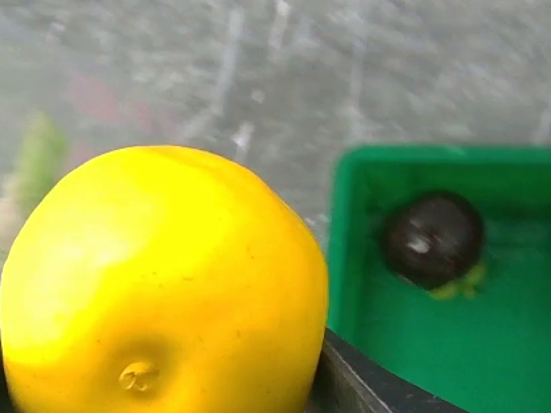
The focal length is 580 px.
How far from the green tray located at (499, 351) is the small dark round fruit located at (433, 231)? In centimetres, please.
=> 9.7cm
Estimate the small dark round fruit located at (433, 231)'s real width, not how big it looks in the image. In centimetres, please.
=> 6.2cm
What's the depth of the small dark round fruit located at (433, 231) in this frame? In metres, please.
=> 0.347m
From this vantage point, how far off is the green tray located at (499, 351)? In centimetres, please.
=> 37.3cm
